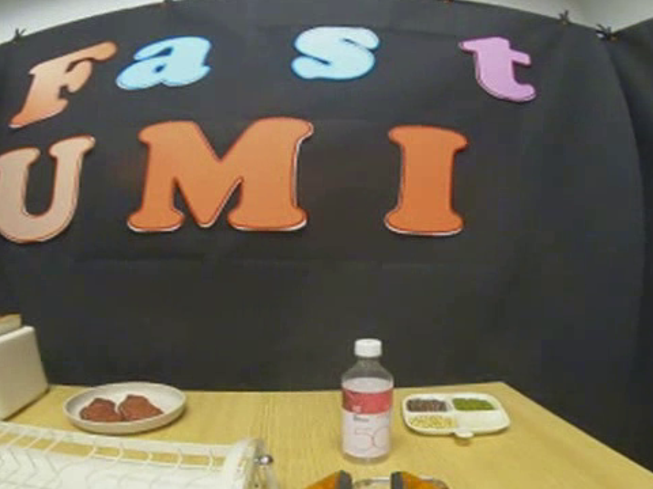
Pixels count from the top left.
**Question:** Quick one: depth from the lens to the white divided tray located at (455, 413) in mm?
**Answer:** 602 millimetres

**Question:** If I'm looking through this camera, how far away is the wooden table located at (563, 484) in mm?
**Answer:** 383 millimetres

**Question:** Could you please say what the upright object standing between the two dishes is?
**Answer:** A clear bottle with a white cap

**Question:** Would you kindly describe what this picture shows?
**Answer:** A wooden table holds a dish of reddish-brown pieces, a bottle, a divided tray and a white rack, in front of a black backdrop with colourful letters spelling "Fast UMI".

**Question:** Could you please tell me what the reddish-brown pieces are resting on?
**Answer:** The reddish-brown pieces are on a shallow white dish.

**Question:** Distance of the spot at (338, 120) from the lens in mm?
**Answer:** 834 millimetres

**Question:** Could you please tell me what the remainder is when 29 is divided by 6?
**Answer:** The remainder is 5.

